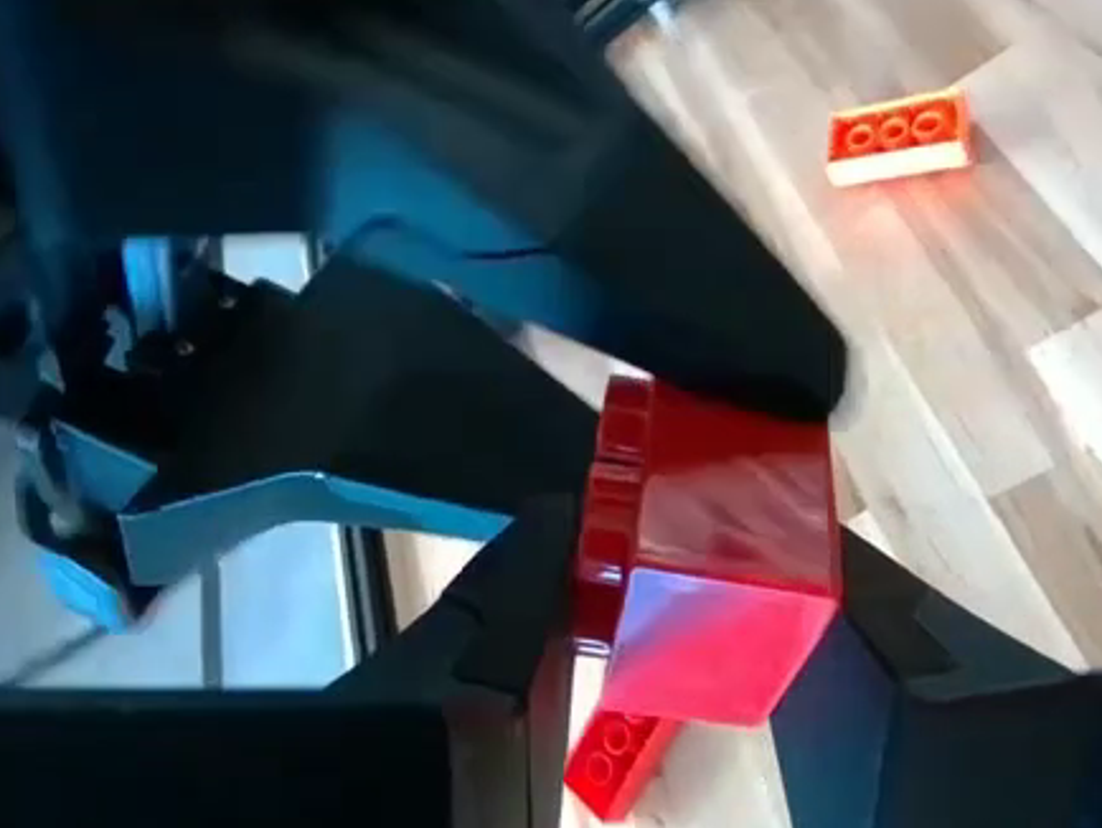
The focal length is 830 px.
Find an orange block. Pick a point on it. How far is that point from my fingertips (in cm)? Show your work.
Where the fingertips would meet: at (666, 532), depth ~ 11.0 cm
Orange block: at (897, 138), depth ~ 39.6 cm
Forward = object depth - fingertip depth = 39.6 - 11.0 = 28.6 cm
Right of the fingertips ~ 13.9 cm
Down from the fingertips ~ -14.0 cm
Total distance = sqrt(forward**2 + right**2 + down**2) = sqrt(28.6**2 + 13.9**2 + (-14.0)**2) = 34.7 cm
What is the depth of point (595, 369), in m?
0.478
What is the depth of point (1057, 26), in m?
0.393
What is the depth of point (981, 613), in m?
0.322
